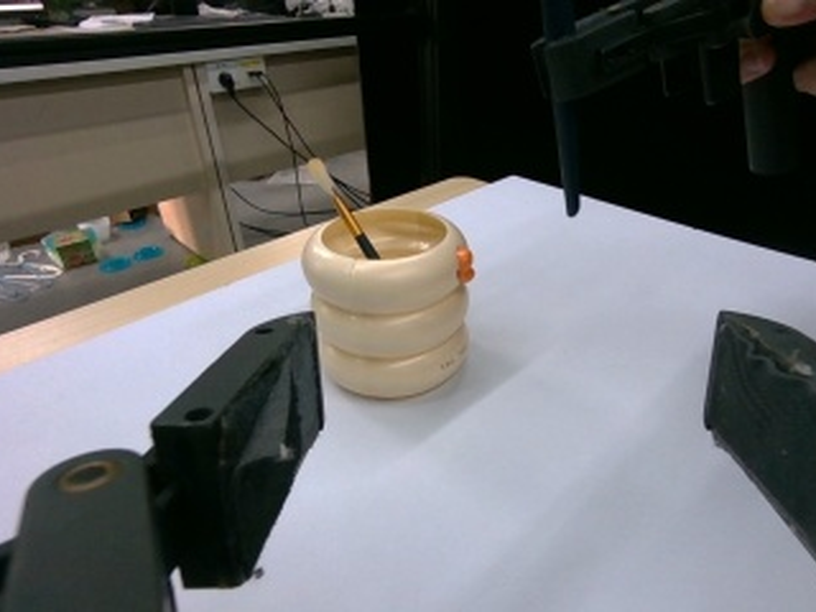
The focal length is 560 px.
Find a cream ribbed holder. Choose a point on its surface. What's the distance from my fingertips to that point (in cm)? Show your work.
Where the fingertips would meet: at (518, 344), depth ≈ 11.4 cm
Cream ribbed holder: at (391, 299), depth ≈ 31.4 cm
Ahead = object depth - fingertip depth = 31.4 - 11.4 = 20.0 cm
Right of the fingertips ≈ -5.5 cm
Down from the fingertips ≈ -1.2 cm
Distance = sqrt(ahead^2 + right^2 + down^2) = sqrt(20.0^2 + (-5.5)^2 + (-1.2)^2) = 20.8 cm
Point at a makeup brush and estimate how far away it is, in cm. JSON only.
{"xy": [314, 164], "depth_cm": 35.1}
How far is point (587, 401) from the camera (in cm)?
36.1
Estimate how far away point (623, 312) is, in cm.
45.2
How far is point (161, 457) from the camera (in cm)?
6.3
